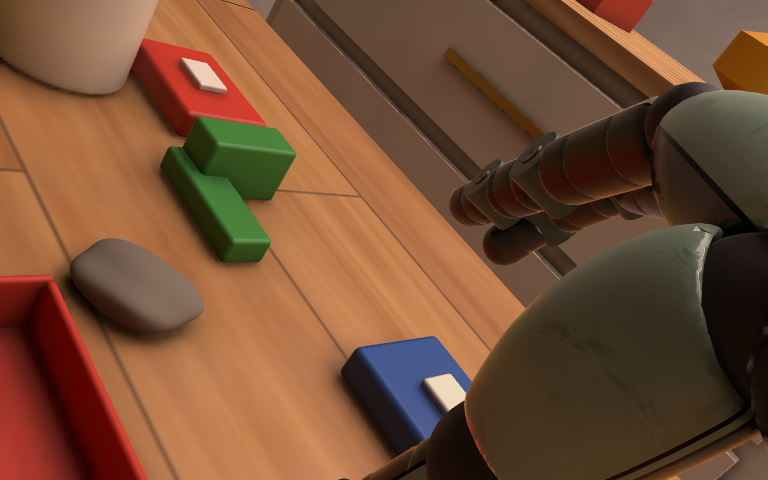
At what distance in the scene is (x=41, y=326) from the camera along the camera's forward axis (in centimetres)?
28.9

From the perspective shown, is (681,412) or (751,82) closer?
(681,412)

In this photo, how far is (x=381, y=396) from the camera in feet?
1.20

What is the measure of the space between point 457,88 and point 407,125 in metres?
0.14

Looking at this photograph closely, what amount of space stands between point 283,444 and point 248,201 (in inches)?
7.73

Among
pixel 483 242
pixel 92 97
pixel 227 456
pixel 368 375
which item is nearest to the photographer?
pixel 483 242

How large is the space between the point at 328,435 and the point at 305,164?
271mm

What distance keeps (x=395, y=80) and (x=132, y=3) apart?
1.12 m

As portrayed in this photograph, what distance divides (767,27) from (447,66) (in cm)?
278.5

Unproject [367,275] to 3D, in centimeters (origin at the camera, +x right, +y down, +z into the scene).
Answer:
(-1.1, 2.4, 48.6)

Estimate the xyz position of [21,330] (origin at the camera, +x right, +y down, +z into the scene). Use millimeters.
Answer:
(-148, 37, 295)

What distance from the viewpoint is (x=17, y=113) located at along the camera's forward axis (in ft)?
1.37

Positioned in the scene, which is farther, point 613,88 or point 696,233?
point 613,88

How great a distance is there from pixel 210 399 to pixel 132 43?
26.3 centimetres

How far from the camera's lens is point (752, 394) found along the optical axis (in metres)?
0.07

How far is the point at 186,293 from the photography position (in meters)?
0.34

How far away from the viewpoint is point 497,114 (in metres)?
1.37

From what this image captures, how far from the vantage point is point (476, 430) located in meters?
0.09

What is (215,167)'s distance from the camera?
44.0 centimetres

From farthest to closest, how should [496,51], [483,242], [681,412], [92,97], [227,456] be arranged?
[496,51]
[92,97]
[227,456]
[483,242]
[681,412]

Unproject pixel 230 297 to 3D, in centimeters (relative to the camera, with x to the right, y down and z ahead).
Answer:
(-8.3, 3.1, 39.1)

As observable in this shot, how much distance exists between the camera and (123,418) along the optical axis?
11.59 inches
